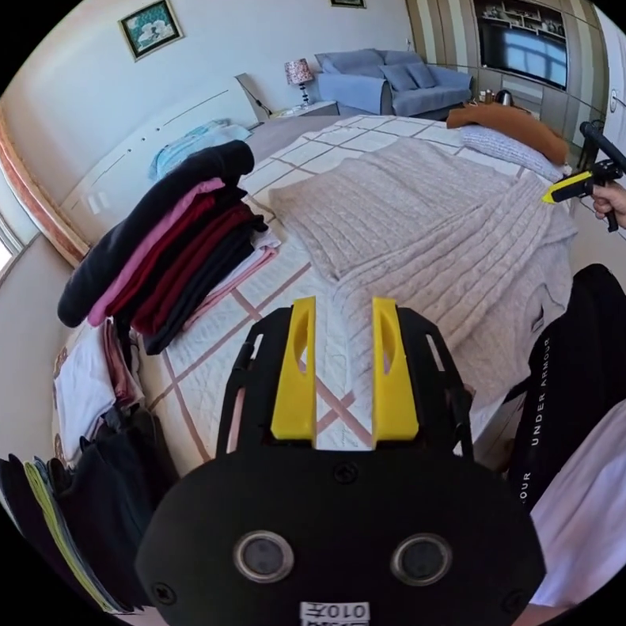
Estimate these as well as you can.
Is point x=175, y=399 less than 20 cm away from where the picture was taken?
no
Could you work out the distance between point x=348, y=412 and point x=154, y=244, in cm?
34.4
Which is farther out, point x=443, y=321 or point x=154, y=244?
point x=154, y=244
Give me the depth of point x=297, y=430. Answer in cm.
6.5
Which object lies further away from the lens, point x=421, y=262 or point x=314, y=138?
point x=314, y=138
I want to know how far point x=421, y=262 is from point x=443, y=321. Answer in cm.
8.3
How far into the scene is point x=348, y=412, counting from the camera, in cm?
23.4
